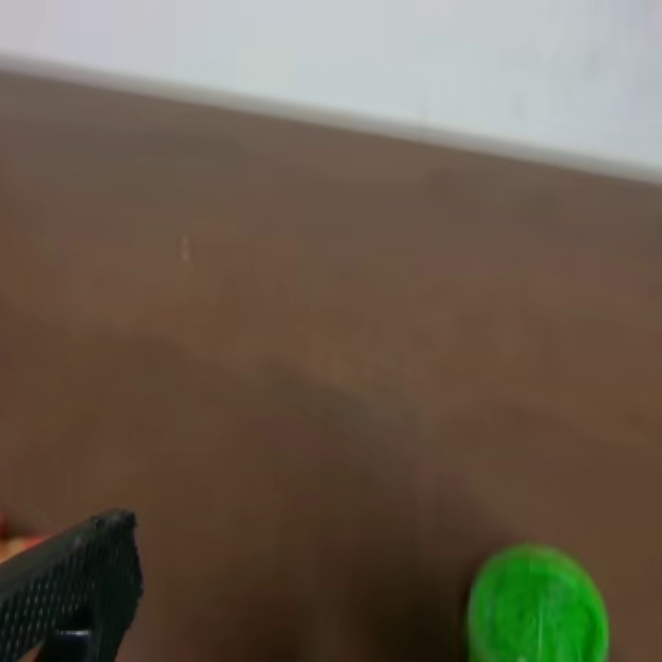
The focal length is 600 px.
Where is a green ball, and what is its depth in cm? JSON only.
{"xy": [536, 605], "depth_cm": 21.7}
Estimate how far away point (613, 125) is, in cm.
55.6
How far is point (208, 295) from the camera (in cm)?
36.3
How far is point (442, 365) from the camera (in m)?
0.34
